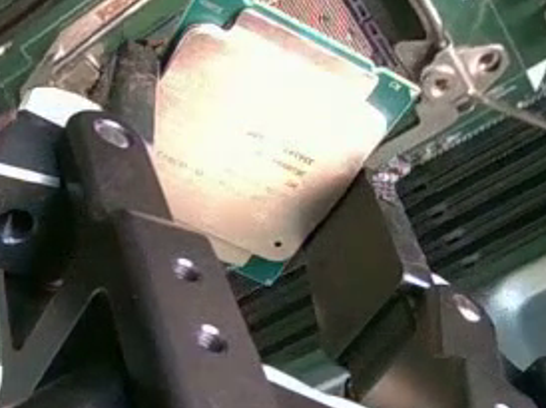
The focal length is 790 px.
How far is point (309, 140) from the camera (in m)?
0.144
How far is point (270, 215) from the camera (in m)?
0.153
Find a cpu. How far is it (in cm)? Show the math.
Pixel: (268, 132)
Edge pixels: (158, 83), (346, 187)
Size in the image = sqrt((346 - 158)**2 + (187 - 83)**2) = 215 px
Real size ~ 4.1 cm
Distance from the camera = focal length * real size / size in the image = 790 * 4.1 / 215 = 15.1 cm
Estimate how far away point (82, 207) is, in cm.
9.6
